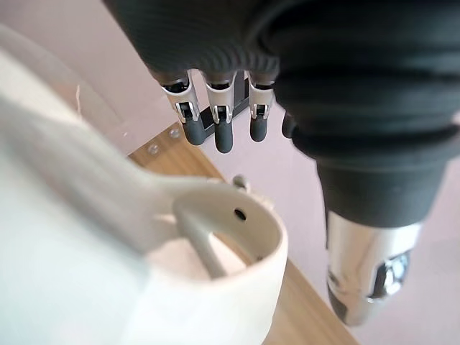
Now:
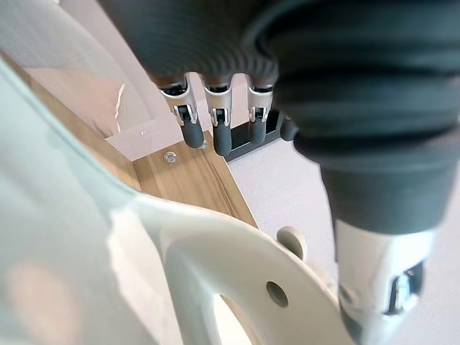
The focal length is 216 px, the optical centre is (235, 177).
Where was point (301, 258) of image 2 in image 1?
[246, 189]
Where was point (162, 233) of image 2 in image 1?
[165, 197]
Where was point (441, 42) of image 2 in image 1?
on the gripper
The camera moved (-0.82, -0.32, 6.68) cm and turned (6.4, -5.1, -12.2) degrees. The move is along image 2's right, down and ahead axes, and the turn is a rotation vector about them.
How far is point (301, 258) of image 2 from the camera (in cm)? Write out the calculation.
In image 1: (246, 189)
Lens distortion: small
Without the rotation = (246, 189) rotated by (-6.4, 5.1, 12.2) degrees = (260, 218)
Disparity in x = 260 - 301 = -41 px
Pixels from centre = 260 - 235 = 25 px
Depth = (focal length · move right - pixels from centre · move ahead) / disparity = (216 · (-0.82) - 25 · 6.68) / (-41) = (-177.12 - 167) / (-41) = -344.12 / (-41) = 8.4 cm
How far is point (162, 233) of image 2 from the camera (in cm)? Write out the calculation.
In image 1: (165, 197)
Lens distortion: small
Without the rotation = (165, 197) rotated by (-6.4, 5.1, 12.2) degrees = (180, 208)
Disparity in y = 208 - 233 = -25 px
Pixels from centre = 208 - 177 = 31 px
Depth = (focal length · move down - pixels from centre · move ahead) / disparity = (216 · (-0.32) - 31 · 6.68) / (-25) = (-69.12 - 207.08) / (-25) = -276.2 / (-25) = 11.0 cm
